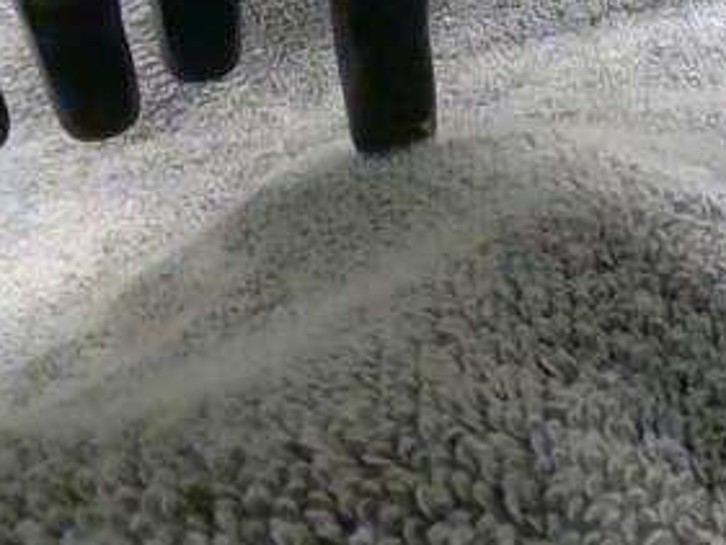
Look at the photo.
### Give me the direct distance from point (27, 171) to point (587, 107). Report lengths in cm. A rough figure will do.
14 centimetres

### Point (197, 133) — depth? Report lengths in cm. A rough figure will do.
27 centimetres

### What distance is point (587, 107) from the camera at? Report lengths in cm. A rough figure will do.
23 centimetres

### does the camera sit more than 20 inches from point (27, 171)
nope

